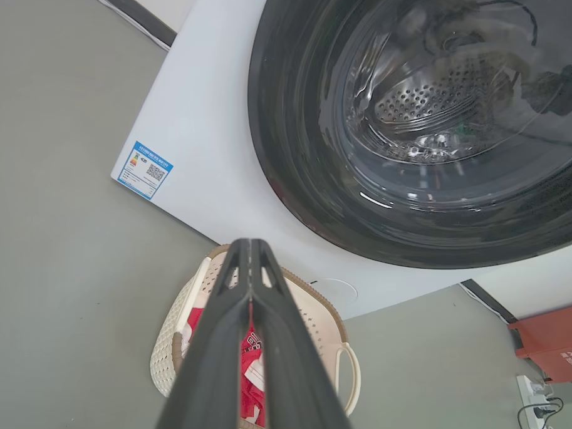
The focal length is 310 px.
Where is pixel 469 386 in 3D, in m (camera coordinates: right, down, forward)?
(0.660, 0.620, 1.132)

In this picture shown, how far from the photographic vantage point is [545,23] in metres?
0.337

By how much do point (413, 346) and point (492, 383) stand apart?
57.3 centimetres

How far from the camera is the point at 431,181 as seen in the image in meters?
0.476

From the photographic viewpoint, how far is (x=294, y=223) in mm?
558

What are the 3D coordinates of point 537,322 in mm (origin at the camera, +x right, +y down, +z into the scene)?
(1305, 563, 1667)

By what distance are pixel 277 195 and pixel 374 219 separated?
0.154 meters

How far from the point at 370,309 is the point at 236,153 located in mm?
473

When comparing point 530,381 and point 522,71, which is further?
point 530,381

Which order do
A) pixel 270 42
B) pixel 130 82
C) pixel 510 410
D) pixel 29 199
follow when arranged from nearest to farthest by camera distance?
pixel 270 42, pixel 29 199, pixel 130 82, pixel 510 410

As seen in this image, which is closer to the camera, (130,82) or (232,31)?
(232,31)

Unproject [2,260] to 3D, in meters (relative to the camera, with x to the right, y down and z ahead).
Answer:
(-0.401, 0.065, 0.387)

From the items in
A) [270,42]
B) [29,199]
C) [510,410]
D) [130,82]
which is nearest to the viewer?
[270,42]

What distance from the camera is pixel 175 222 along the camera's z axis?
61.8cm

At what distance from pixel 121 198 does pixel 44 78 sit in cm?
30.1

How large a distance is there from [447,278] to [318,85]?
44.3 cm

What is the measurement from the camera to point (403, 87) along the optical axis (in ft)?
1.344

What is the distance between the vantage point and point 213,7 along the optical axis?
34.5 centimetres

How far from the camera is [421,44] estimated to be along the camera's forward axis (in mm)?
373

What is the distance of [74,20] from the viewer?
708 mm

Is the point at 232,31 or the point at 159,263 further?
the point at 159,263

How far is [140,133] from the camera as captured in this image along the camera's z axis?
468 millimetres

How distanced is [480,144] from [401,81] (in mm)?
150
